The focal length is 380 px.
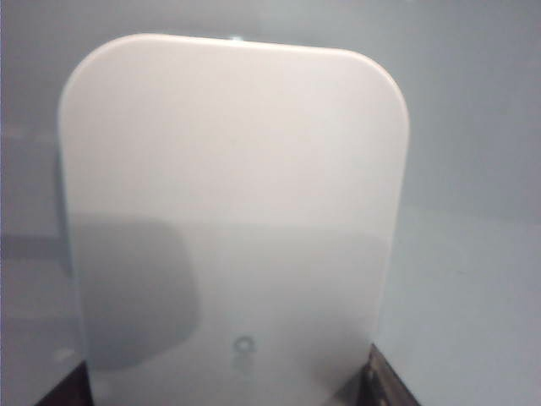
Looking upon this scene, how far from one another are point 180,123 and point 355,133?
36mm

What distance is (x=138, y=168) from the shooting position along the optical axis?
7.6 centimetres

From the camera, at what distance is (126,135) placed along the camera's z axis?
0.242 ft

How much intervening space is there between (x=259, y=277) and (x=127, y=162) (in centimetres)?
3.7

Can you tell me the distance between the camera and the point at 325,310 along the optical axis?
91mm

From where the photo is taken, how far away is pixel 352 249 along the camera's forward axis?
0.09m

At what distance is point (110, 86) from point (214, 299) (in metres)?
0.05

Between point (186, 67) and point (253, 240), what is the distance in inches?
1.48

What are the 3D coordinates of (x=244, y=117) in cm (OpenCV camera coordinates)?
(-0.6, -1.7, 7.6)

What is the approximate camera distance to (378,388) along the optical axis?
8.4cm

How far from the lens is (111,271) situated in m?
0.08

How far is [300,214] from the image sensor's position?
84 millimetres

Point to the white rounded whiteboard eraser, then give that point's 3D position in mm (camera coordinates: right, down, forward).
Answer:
(233, 212), at (-9, 2, 82)

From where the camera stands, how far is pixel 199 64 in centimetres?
7.2

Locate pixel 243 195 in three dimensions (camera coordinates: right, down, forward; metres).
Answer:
(-0.007, -0.001, 0.081)
